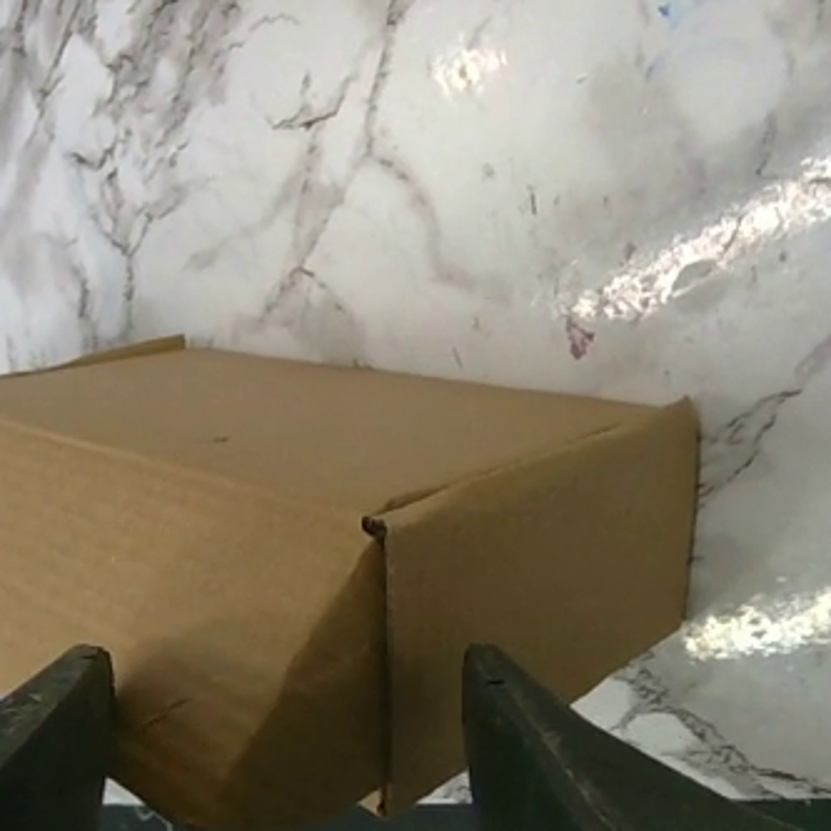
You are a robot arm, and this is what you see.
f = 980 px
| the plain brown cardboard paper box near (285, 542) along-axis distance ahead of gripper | 1.4 cm. |
